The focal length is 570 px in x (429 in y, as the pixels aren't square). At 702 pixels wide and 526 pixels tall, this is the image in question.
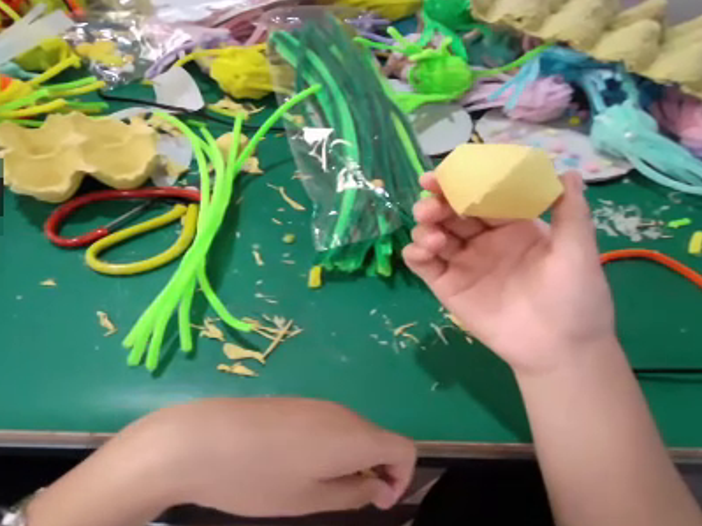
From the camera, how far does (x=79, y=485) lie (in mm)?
196

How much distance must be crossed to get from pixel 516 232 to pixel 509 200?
0.05 metres

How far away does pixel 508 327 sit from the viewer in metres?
0.27

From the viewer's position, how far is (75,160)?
0.39 metres

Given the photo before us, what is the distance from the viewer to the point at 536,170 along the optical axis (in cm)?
22.2

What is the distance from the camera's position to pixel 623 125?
47.5 centimetres

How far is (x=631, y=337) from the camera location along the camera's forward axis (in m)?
0.38

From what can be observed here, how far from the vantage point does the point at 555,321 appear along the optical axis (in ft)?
0.82

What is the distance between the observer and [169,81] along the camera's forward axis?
47.9cm

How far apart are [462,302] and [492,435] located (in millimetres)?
102

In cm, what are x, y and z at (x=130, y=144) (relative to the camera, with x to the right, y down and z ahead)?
(-16.2, -11.5, 40.8)

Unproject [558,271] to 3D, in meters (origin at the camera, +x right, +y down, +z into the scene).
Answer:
(0.086, 0.004, 0.244)

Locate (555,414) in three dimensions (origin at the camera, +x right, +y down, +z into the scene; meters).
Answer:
(0.091, 0.089, 0.265)

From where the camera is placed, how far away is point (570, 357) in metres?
0.25

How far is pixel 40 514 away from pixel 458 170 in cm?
22.4
